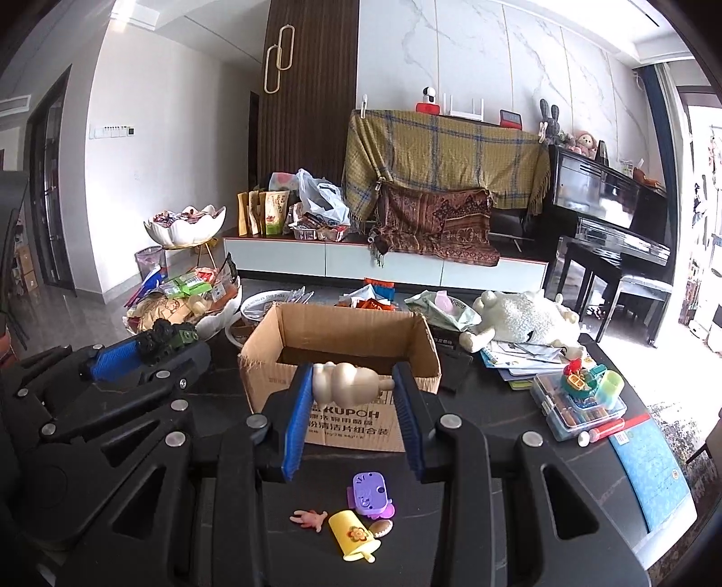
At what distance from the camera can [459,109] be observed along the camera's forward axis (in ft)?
4.599

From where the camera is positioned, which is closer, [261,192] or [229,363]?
[229,363]

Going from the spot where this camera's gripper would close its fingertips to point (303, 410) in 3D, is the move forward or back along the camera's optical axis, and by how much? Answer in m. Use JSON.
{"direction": "back", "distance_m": 0.042}

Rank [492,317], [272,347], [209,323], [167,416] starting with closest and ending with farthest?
[167,416], [272,347], [209,323], [492,317]

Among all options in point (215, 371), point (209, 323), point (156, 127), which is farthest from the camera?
point (156, 127)

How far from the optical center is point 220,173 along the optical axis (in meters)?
2.992

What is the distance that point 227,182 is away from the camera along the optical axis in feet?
10.418

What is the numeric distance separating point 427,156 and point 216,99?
2779 millimetres

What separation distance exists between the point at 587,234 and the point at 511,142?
27.77 inches

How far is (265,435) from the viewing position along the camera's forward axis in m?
0.069

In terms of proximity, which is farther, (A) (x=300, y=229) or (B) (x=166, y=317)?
(A) (x=300, y=229)

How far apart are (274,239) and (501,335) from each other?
1.324m

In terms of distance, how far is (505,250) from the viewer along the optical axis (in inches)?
58.26

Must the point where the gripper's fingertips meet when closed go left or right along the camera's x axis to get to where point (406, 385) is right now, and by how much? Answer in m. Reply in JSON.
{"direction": "right", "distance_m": 0.018}

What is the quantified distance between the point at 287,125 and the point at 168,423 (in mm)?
1988

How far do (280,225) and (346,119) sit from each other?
819 millimetres

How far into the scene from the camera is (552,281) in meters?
1.401

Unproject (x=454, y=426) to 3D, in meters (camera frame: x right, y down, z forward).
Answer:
(0.029, 0.037, 0.069)

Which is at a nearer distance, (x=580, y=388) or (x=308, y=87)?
(x=580, y=388)

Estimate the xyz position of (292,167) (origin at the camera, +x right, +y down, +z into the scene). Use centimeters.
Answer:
(-41.5, -86.4, 172.5)

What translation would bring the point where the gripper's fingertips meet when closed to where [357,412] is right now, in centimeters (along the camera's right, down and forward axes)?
(0.3, 10.3, 17.9)

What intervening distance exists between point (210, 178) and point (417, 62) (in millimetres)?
2590

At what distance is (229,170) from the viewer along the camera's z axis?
3.151 m

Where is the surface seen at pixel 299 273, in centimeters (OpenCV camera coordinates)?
(-31.2, -11.7, 159.4)

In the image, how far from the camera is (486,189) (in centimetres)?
142.2

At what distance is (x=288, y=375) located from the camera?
29.5 cm

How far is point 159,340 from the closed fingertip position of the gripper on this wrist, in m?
0.117
